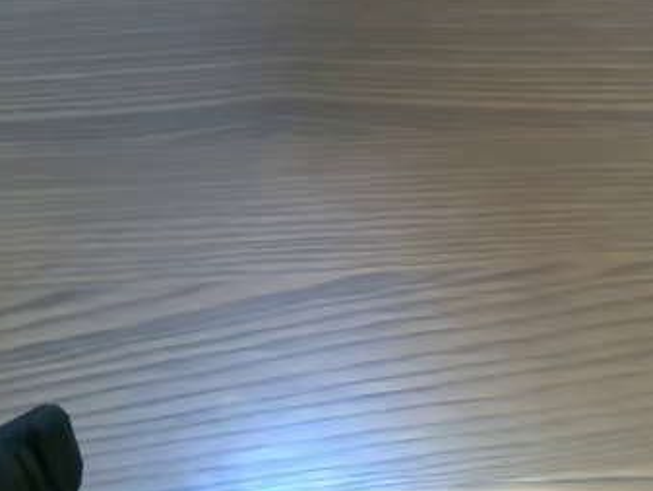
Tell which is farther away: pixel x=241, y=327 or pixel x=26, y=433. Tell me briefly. In this photo, of pixel x=241, y=327 and pixel x=26, y=433, the more distant one is pixel x=241, y=327.
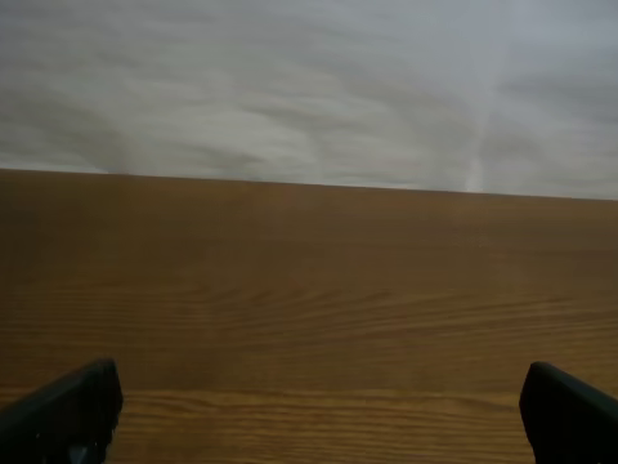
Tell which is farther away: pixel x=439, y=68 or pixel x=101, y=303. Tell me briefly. In this photo, of pixel x=439, y=68 and pixel x=101, y=303, the more distant one is pixel x=439, y=68.
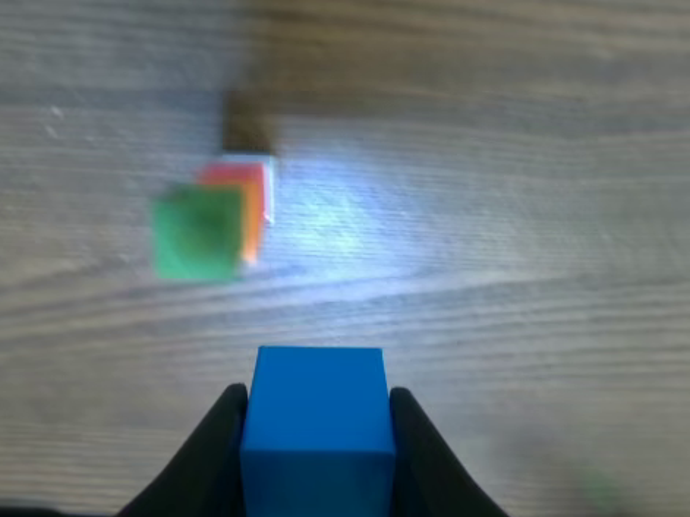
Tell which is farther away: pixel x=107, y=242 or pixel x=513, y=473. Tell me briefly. In this photo, of pixel x=107, y=242 and pixel x=513, y=473, the more distant one is pixel x=513, y=473.
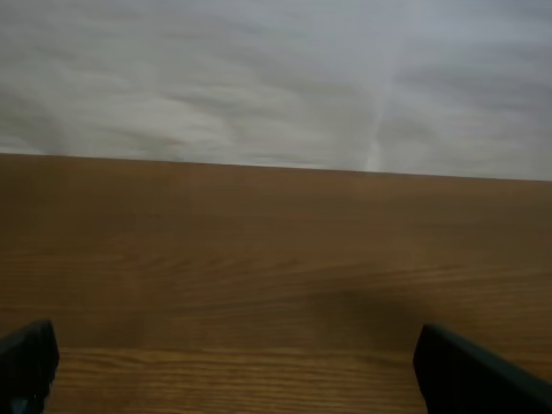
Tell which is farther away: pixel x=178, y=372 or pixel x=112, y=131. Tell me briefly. In this photo, of pixel x=178, y=372 and pixel x=112, y=131, the more distant one is pixel x=112, y=131.
